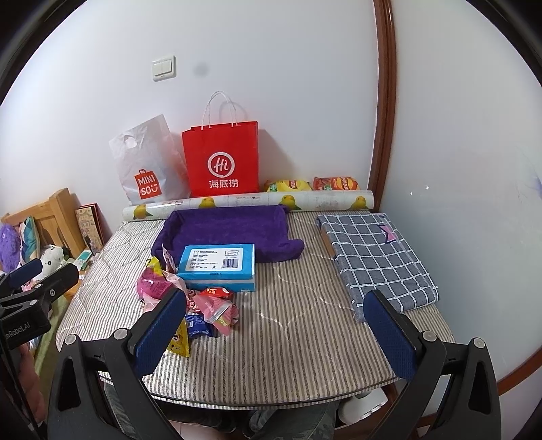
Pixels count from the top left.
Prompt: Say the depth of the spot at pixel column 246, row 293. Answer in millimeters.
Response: That's 411 millimeters.

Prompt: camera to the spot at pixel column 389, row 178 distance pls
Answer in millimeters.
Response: 720 millimeters or so.

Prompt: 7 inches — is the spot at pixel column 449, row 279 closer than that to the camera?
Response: No.

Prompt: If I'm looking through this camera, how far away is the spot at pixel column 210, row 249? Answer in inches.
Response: The camera is 16.9 inches from the spot at pixel column 210, row 249.

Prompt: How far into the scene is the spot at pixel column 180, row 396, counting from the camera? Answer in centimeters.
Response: Its depth is about 22.5 centimeters.

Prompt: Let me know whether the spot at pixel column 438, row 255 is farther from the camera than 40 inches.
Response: No.

